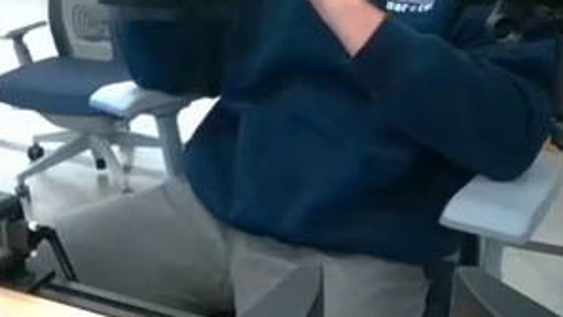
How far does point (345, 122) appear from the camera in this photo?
1.904 ft

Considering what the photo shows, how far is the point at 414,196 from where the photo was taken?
580 millimetres

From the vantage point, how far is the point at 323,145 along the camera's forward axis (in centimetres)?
58.9

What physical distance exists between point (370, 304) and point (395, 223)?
0.081 meters

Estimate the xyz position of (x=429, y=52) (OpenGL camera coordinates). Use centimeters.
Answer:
(11.9, 8.5, -48.7)

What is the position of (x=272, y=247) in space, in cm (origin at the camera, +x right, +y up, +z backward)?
(-0.8, -9.0, -61.7)

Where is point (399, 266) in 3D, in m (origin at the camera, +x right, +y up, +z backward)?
(0.114, -0.105, -0.584)

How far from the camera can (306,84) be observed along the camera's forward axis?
0.593m

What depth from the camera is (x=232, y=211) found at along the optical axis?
0.631m

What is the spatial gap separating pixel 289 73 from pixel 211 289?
22.8cm

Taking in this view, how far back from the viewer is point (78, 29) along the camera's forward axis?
2090 millimetres

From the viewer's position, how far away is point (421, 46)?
0.487 m

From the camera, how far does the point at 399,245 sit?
0.582 meters

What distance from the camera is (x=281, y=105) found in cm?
60.4
